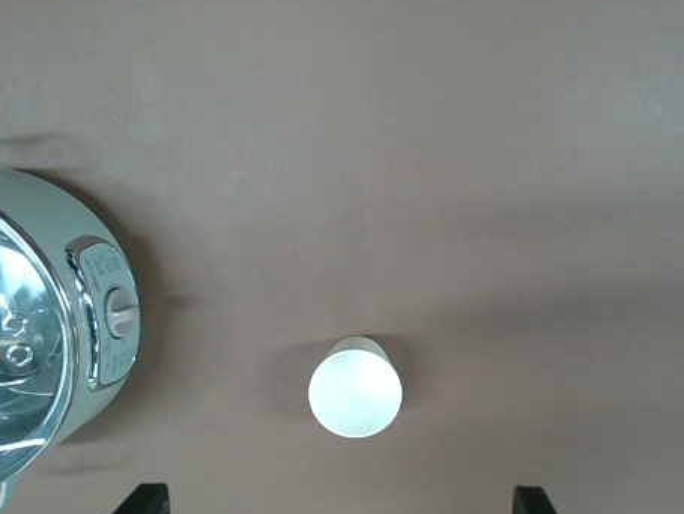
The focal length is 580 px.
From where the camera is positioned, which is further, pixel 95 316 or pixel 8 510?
pixel 8 510

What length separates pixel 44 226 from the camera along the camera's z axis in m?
0.445

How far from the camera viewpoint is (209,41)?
529mm

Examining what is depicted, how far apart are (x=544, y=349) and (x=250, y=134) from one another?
0.342 meters

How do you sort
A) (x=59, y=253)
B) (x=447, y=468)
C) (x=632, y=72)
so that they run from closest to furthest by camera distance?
(x=59, y=253) → (x=632, y=72) → (x=447, y=468)

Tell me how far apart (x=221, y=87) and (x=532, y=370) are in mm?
391

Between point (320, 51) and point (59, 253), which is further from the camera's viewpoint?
point (320, 51)

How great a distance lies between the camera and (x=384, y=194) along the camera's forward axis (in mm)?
538

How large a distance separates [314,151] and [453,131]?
4.95 inches

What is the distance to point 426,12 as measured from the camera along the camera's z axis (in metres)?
0.517

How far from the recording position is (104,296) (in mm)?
460

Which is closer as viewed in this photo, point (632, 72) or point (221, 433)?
point (632, 72)

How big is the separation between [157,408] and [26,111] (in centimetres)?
29.6

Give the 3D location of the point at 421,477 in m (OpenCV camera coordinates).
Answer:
(0.080, 0.222, 0.570)

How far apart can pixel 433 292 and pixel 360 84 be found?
0.199 metres

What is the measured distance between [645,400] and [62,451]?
583mm

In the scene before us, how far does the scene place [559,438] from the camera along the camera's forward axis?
0.559 metres

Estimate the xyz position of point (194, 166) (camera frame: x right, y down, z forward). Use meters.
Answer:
(-0.133, -0.081, 0.543)

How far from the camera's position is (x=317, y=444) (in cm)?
57.1

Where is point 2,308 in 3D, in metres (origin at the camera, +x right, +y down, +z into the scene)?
(-0.260, 0.040, 0.458)

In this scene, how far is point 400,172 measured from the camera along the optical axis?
0.535m

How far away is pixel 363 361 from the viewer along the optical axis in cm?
47.1

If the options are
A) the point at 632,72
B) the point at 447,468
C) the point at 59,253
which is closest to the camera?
the point at 59,253
